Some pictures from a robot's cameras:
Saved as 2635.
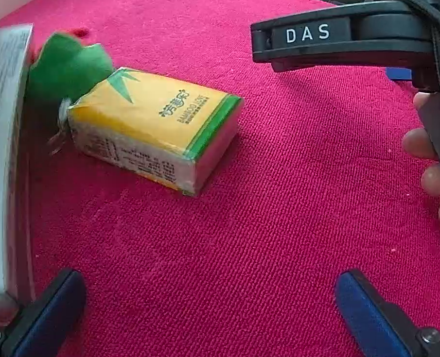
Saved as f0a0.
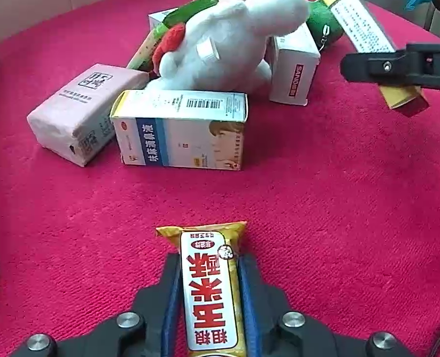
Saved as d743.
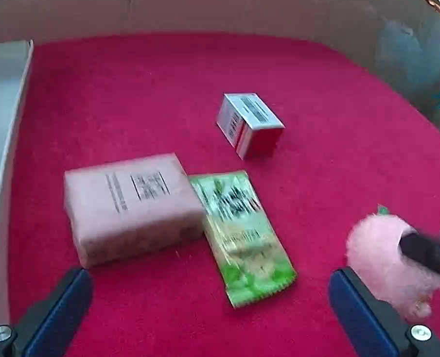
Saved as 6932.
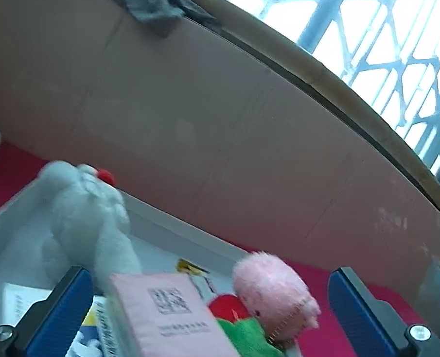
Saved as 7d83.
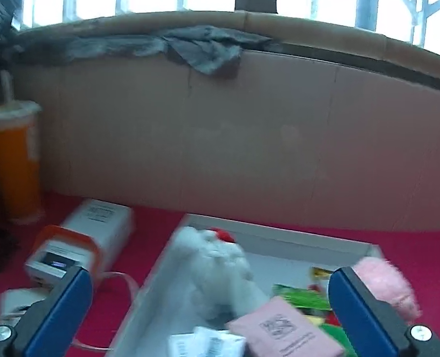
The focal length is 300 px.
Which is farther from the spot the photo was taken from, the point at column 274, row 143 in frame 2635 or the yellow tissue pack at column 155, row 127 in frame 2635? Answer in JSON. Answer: {"result": "point at column 274, row 143 in frame 2635"}
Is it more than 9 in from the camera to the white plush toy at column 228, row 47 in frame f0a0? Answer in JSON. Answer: {"result": false}
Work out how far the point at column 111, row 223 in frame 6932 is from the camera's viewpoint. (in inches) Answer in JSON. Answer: {"result_in": 6.8}
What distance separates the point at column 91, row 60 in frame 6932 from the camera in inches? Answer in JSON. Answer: {"result_in": 12.2}
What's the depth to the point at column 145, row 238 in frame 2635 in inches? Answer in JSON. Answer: {"result_in": 4.8}
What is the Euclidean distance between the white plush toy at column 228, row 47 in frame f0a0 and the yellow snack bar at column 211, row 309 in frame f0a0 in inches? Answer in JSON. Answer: {"result_in": 5.0}
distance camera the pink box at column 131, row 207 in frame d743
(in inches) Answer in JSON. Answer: {"result_in": 5.7}
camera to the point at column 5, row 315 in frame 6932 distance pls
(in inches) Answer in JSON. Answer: {"result_in": 4.1}
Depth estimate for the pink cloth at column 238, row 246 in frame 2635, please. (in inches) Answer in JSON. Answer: {"result_in": 4.8}
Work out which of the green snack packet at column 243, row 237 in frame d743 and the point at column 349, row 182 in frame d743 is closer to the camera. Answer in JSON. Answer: {"result": "green snack packet at column 243, row 237 in frame d743"}
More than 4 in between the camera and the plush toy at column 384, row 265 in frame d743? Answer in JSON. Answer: {"result": true}
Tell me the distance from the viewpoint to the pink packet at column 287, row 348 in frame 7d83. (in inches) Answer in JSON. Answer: {"result_in": 6.4}
